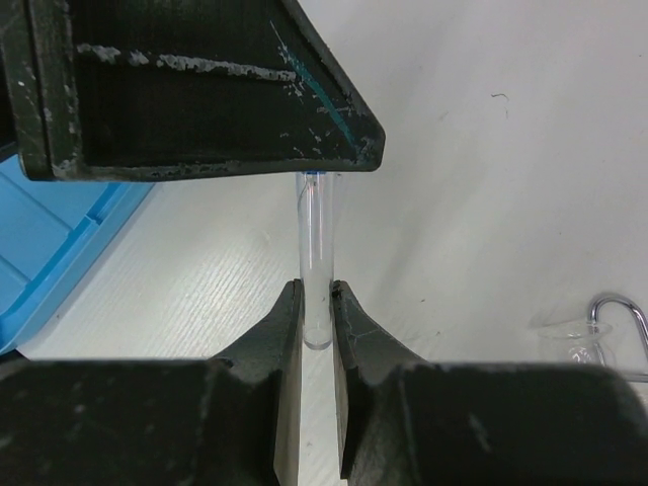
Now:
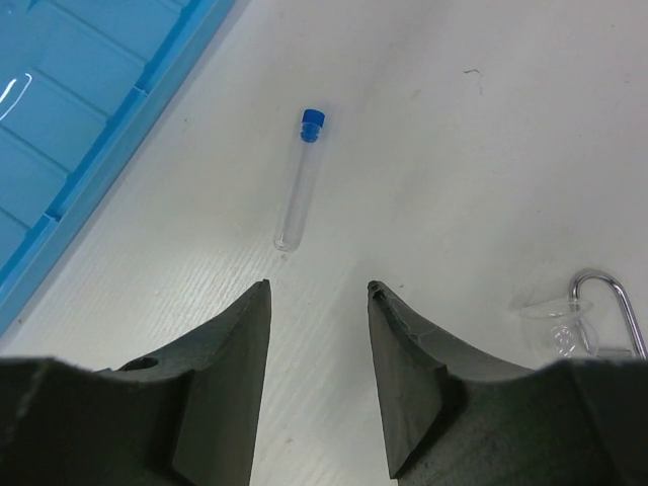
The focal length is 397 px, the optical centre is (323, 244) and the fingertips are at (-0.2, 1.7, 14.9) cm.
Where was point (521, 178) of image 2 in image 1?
[544, 200]
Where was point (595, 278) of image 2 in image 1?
[615, 302]
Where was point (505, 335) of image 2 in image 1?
[523, 353]
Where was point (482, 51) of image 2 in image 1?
[509, 75]
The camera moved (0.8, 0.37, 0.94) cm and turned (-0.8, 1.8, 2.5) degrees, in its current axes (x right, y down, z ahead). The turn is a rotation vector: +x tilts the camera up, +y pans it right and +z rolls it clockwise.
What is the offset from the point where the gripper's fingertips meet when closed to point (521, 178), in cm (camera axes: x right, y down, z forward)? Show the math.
Match in image 1: (544, 200)
Lens distortion: small
With the camera's turn undone = (544, 200) rotated by (0.8, -1.8, -2.5) degrees = (526, 186)
Shift in y = 186 − 178 = 8 px, too small to triangulate
Estimated depth ≈ 23.0 cm
Right of the camera = (x − centre x) × depth / focal length = (521 − 323) × 23.0 / 397 = 11.5 cm
Down from the camera = (y − centre y) × depth / focal length = (178 − 244) × 23.0 / 397 = -3.8 cm
From the fingertips = (right, down, depth) − fingertips = (11.5, -3.8, 23.0) − (-0.2, 1.7, 14.9) = (11.7, -5.5, 8.1) cm
Between the fingers? no
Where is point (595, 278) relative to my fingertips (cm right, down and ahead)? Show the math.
Match in image 1: (615, 302)
Lens distortion: small
With the camera's turn undone = (615, 302) rotated by (0.8, -1.8, -2.5) degrees = (598, 283)
Shift in y = 283 − 278 = 5 px, too small to triangulate
Estimated depth ≈ 22.1 cm
Right of the camera ≈ 15.4 cm
Down from the camera ≈ 2.0 cm
From the fingertips = (right, down, depth) − fingertips = (15.4, 2.0, 22.1) − (-0.2, 1.7, 14.9) = (15.6, 0.3, 7.2) cm
Between the fingers? no
